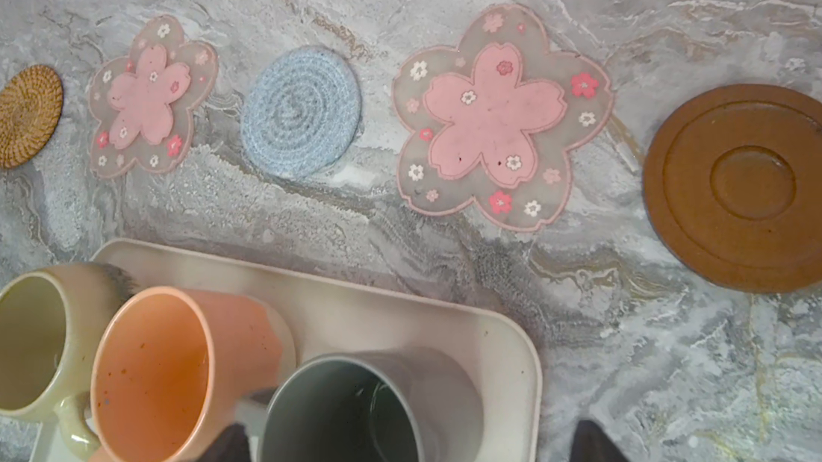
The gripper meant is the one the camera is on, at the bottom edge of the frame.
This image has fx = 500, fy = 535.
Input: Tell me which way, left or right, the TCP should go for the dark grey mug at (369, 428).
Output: The answer is left.
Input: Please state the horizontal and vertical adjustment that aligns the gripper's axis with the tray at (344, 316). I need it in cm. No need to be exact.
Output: The in-plane displacement from the gripper axis to the tray at (344, 316) amounts to 4cm to the left and 16cm down.
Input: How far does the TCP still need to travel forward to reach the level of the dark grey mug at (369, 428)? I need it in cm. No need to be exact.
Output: 15cm along the approach axis.
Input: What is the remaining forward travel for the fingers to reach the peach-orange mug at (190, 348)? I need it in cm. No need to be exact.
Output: Roughly 20cm ahead of the tips.
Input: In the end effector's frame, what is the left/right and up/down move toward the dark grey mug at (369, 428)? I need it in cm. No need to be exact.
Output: The gripper should go 2cm to the left and 19cm down.
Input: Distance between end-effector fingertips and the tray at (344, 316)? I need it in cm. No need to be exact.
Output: Distance is 26cm.
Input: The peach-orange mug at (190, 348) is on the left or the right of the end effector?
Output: Going by the photo, left.
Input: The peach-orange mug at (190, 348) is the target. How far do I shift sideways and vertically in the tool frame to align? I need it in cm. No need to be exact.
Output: Move 15cm to the left and 18cm down.
